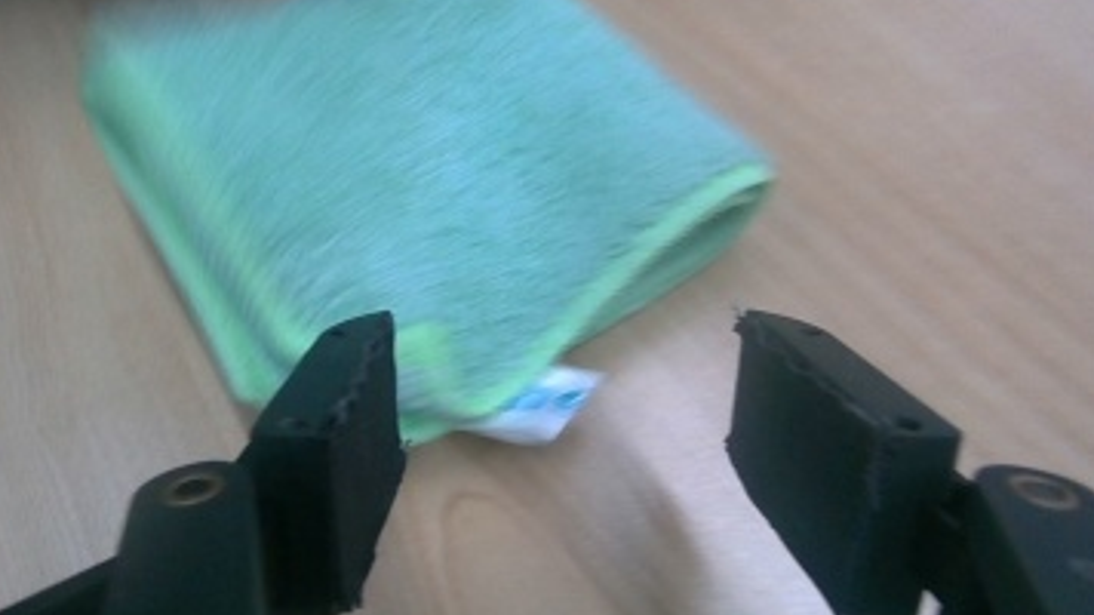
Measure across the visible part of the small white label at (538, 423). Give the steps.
Physical size ≈ 1.2 cm
Opposite edges: (521, 394), (550, 441)
Size in pixels = sqrt((550 - 521)^2 + (441 - 394)^2) = 55 px
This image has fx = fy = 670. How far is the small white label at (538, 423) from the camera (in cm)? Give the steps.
Distance from the camera = focal length * physical size / size in pixels = 670 * 1.2 / 55 = 14.6 cm
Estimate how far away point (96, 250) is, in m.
0.19
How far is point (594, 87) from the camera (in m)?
0.16
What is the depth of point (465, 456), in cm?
15.0
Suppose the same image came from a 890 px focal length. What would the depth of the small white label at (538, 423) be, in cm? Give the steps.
Distance from the camera = focal length * physical size / size in pixels = 890 * 1.2 / 55 = 19.4 cm
